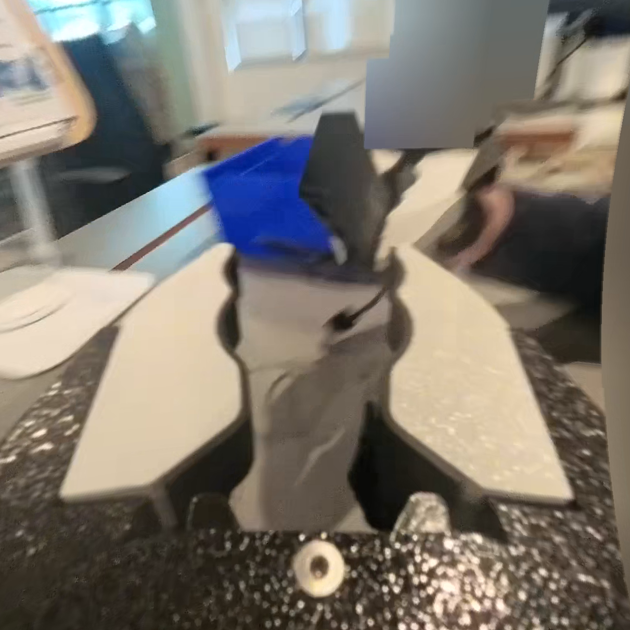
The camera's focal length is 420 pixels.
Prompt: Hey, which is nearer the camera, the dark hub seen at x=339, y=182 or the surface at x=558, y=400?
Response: surface at x=558, y=400

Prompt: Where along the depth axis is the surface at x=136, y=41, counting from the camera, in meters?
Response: 3.603

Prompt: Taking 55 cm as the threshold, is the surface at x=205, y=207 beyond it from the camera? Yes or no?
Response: yes

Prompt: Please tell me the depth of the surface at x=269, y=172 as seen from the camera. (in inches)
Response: 24.3

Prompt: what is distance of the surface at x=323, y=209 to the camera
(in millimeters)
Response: 138

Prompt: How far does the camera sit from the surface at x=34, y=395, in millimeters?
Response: 339

